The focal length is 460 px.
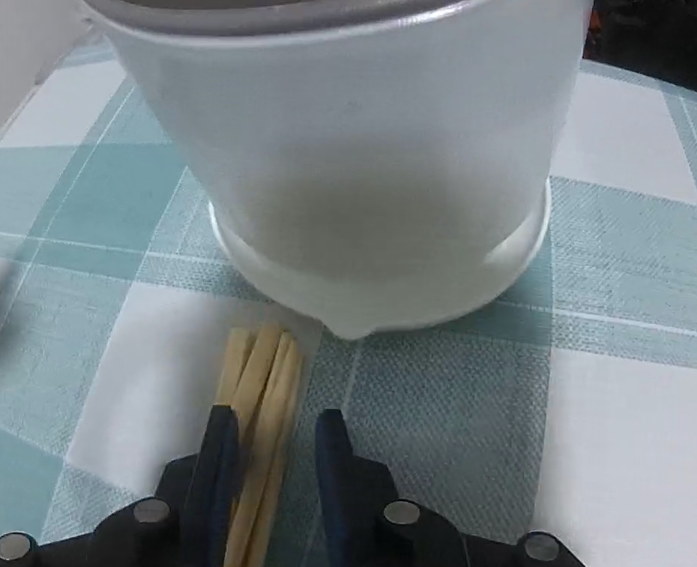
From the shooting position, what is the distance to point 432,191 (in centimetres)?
8.5

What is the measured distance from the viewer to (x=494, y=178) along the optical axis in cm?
8.7

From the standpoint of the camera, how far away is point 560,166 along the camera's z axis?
0.165 metres

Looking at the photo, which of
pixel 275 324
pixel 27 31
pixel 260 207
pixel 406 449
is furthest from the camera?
pixel 27 31

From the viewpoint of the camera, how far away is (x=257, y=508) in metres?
0.113

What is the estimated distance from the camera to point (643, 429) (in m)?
0.116

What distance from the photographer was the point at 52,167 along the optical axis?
193 mm

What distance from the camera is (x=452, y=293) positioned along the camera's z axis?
12.3cm

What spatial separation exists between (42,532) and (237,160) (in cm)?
13.5

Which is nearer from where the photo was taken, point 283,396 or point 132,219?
point 283,396

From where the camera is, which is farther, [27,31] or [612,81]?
[27,31]

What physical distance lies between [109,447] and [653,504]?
0.171 metres

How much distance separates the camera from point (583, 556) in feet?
0.332

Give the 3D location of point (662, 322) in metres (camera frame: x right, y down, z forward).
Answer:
(0.108, 0.012, 0.131)

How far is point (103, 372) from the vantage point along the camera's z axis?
139 millimetres

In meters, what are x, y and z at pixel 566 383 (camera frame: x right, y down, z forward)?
(0.067, 0.029, 0.126)

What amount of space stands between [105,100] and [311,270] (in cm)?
18.3

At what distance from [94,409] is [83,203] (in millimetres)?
97

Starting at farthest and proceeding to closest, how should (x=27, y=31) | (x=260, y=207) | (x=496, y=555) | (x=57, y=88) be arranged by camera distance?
1. (x=27, y=31)
2. (x=57, y=88)
3. (x=260, y=207)
4. (x=496, y=555)

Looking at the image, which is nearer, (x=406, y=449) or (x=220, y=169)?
(x=220, y=169)

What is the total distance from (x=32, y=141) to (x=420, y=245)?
22.9cm

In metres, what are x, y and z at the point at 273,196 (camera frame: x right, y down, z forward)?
(-0.014, -0.017, 0.090)

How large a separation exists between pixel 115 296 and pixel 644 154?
8.81 inches
